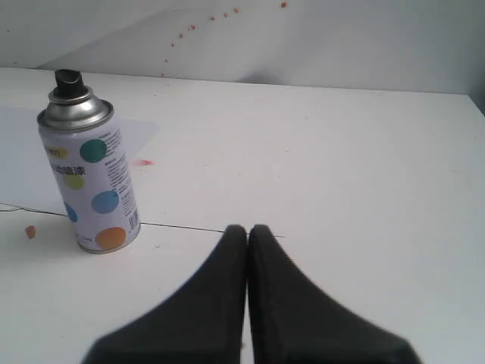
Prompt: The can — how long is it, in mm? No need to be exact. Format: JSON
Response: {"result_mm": 170}

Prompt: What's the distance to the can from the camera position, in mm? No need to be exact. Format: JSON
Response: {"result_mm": 310}

